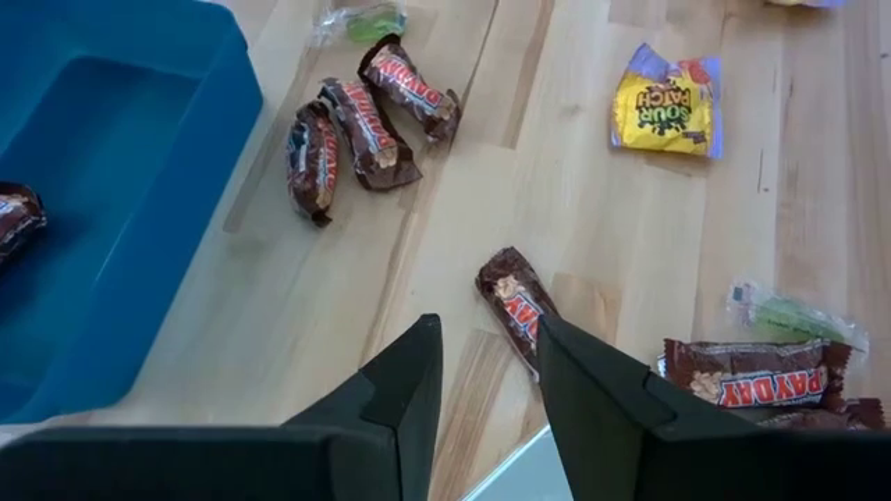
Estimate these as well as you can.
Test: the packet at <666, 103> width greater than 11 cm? No
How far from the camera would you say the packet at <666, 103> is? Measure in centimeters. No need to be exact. 30
